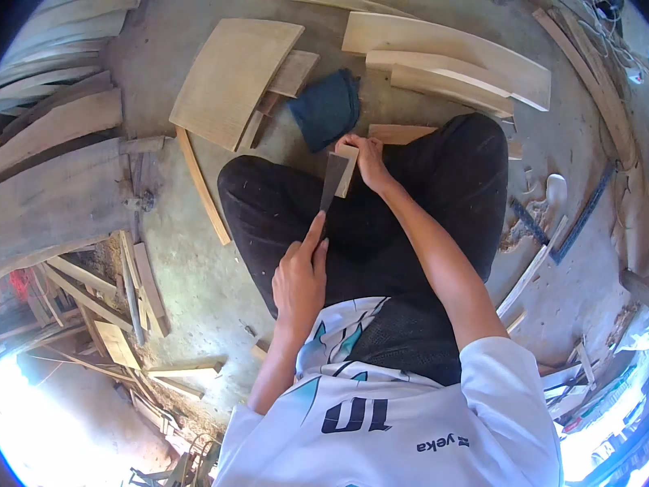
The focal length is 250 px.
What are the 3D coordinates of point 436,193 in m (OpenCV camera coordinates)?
(0.180, -0.081, 0.372)

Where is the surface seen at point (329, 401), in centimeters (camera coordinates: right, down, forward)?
(0.4, 21.4, 29.2)

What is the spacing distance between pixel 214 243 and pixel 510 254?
0.849 m

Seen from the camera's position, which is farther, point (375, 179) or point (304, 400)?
point (375, 179)

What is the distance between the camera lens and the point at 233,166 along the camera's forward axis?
0.458 meters

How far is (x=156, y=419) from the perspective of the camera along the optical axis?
130.3 cm

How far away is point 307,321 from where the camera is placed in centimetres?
33.6

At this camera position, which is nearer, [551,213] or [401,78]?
[401,78]

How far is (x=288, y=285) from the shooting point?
34.2cm

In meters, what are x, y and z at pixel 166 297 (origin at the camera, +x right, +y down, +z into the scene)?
(-0.627, 0.210, 0.832)

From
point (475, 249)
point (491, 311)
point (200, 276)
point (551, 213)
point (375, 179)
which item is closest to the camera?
point (491, 311)

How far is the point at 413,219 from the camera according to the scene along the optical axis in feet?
1.165

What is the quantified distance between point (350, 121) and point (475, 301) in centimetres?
46.2

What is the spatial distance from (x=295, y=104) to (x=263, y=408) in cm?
62.5

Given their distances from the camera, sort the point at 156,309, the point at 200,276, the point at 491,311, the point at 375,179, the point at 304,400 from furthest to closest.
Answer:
the point at 156,309, the point at 200,276, the point at 375,179, the point at 304,400, the point at 491,311

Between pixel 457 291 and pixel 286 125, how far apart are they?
518 millimetres

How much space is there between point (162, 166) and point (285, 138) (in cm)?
43.1

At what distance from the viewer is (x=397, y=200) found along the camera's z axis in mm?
385

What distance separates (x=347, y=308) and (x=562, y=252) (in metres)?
0.688

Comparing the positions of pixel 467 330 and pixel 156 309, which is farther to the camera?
pixel 156 309

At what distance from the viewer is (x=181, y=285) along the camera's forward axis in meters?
0.790

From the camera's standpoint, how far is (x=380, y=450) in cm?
17.9

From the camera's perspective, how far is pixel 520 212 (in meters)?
0.507
